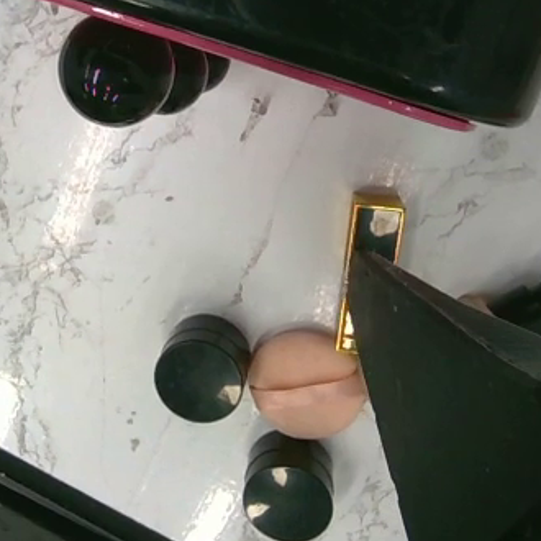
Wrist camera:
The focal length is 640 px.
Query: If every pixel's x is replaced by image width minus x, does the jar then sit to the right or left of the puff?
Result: right
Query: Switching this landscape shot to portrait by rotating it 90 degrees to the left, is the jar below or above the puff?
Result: below
